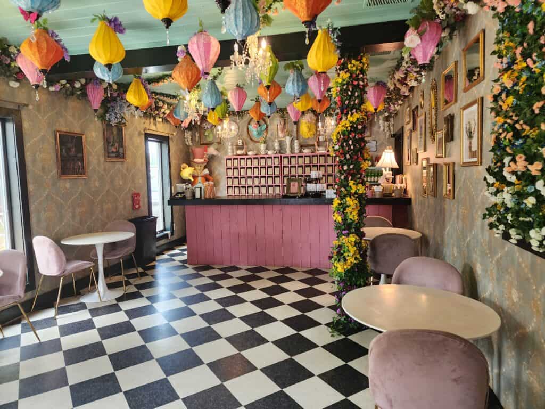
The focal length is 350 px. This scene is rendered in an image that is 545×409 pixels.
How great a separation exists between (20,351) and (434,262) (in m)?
3.57

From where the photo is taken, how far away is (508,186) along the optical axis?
166 centimetres

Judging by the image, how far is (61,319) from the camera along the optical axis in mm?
3830

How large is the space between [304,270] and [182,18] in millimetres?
3756

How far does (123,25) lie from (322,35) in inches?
80.1

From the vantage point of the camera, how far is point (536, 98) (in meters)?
1.42

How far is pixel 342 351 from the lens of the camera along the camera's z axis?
2990mm

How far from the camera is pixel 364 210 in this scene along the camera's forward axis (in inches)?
139

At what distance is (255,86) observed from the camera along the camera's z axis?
6.23m

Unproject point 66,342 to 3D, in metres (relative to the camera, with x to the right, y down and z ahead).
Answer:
(-1.92, 1.29, 3.28)

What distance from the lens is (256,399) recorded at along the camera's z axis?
93.9 inches

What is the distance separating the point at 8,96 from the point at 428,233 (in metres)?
5.00

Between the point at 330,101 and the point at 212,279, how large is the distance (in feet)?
12.9

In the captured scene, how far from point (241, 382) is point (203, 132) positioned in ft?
22.5

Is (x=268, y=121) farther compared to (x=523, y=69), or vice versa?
(x=268, y=121)

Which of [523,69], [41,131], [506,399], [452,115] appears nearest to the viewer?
[523,69]

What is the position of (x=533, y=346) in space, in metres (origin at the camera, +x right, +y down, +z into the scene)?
(1.33, 0.72, 1.80)

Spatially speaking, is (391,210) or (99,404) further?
(391,210)

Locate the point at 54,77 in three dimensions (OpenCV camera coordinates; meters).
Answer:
(-2.64, -1.53, 4.24)

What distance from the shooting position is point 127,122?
240 inches

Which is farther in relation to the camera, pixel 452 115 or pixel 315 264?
pixel 315 264

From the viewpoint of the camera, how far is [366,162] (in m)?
3.46

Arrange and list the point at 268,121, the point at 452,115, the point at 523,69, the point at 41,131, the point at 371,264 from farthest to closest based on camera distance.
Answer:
the point at 268,121 → the point at 41,131 → the point at 371,264 → the point at 452,115 → the point at 523,69
